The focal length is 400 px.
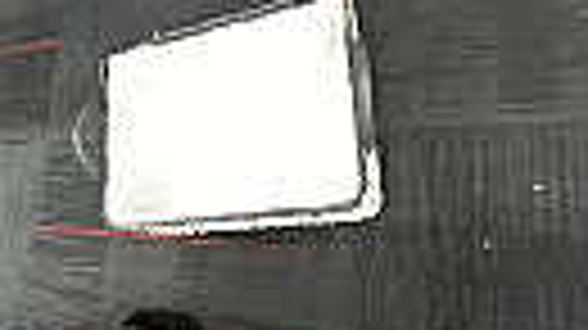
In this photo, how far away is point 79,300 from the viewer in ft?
2.448

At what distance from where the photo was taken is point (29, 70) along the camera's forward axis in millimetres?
919

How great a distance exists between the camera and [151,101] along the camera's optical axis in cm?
68.3

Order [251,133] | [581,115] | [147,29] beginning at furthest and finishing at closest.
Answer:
1. [147,29]
2. [251,133]
3. [581,115]

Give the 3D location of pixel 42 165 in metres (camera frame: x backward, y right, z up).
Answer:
(-0.846, -0.573, 0.001)

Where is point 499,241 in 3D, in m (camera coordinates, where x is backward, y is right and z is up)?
(-0.558, 0.274, -0.104)

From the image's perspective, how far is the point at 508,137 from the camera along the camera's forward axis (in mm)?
581

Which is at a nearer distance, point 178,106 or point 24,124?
point 178,106

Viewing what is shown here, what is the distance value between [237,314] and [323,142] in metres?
0.317

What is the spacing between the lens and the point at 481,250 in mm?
562

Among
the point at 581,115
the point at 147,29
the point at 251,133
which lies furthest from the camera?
the point at 147,29

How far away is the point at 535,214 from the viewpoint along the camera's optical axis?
55.2 cm

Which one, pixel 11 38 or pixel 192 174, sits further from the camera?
pixel 11 38

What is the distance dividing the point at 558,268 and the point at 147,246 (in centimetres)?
64.2

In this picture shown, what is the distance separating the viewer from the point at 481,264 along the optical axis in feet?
1.835

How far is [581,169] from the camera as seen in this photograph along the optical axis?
54.7 centimetres

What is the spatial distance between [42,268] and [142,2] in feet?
2.028

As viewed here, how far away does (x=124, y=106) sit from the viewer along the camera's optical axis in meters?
0.607

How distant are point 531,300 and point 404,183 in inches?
8.50

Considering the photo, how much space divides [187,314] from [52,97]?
0.604m

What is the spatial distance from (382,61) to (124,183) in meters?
0.450

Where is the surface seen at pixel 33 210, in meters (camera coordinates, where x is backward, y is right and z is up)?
(-0.827, -0.584, -0.101)

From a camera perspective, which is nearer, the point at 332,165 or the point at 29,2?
the point at 332,165
